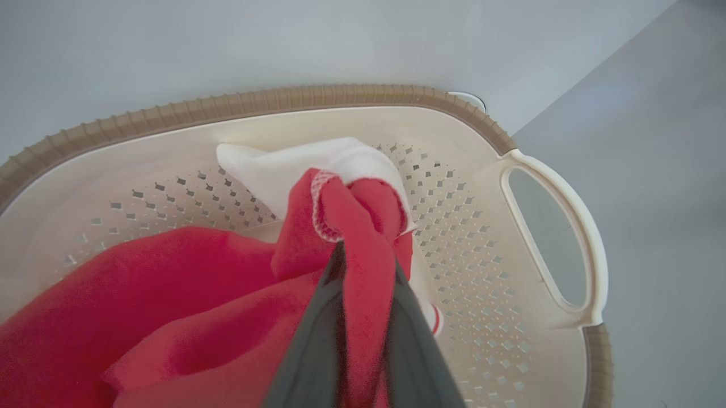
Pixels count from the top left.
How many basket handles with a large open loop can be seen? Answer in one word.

One

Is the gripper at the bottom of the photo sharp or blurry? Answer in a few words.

Blurry and out of focus

Could you estimate how far pixel column 598, row 371 is from the camera, in inches?

6.5

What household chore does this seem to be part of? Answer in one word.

Laundry

